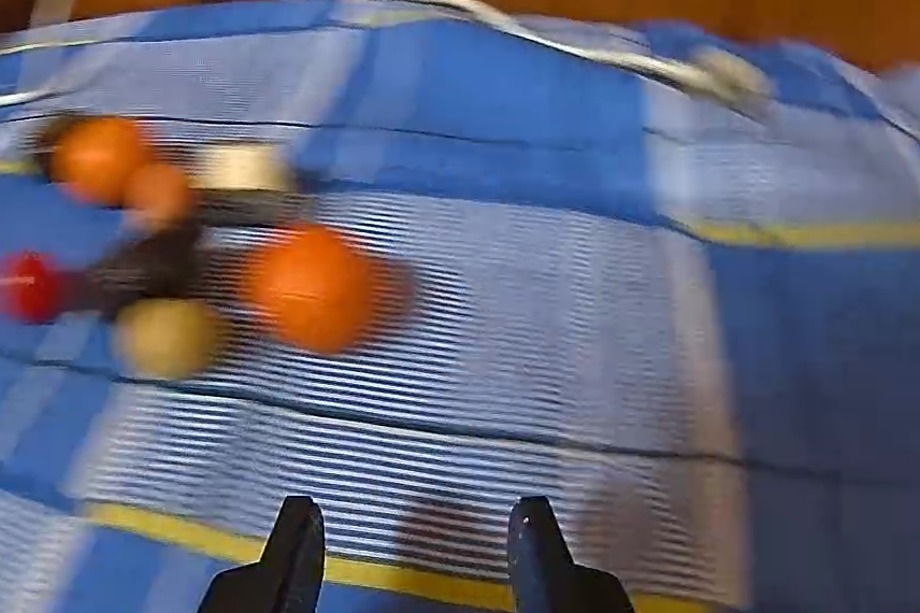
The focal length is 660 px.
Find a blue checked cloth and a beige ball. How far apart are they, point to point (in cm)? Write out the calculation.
Blue checked cloth: pixel (849, 370), depth ≈ 19.3 cm
Beige ball: pixel (162, 337), depth ≈ 18.3 cm
Offset across the image ≈ 22.4 cm
Depth offset = 19.3 − 18.3 = 1.0 cm
Distance = √(offset across the image² + depth offset²) = √(22.4² + 1.0²) = 22.4 cm
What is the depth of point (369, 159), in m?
0.277
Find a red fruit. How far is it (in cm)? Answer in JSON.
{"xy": [26, 279], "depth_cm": 20.1}
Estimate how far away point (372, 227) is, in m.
0.245
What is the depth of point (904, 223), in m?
0.213
